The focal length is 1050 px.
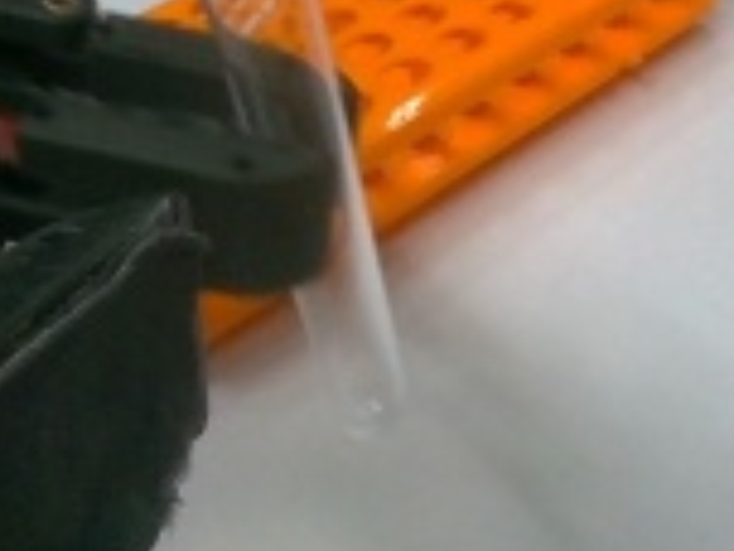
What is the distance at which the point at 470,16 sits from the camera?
1.132 feet

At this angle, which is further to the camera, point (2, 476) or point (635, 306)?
point (635, 306)

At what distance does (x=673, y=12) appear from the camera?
0.365 m

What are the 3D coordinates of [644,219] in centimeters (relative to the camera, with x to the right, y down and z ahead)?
(8.9, -1.7, 32.8)

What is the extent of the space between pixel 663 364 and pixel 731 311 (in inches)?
1.06

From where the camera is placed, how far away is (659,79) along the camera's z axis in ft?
1.220

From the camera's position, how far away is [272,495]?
0.985 ft

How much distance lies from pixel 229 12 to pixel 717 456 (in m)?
0.192

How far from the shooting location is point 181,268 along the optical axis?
0.086 meters

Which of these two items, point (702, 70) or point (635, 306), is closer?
point (635, 306)

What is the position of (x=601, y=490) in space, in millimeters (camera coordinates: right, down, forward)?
(61, 56, 271)

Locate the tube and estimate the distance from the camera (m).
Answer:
(277, 108), 0.142 m

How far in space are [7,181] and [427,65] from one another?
20.5 centimetres

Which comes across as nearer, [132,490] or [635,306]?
[132,490]

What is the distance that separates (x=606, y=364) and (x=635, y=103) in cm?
11.5

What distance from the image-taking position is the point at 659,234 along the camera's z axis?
0.323m

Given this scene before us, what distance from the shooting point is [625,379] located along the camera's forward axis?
291 millimetres

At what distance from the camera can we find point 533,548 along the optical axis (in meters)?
0.266
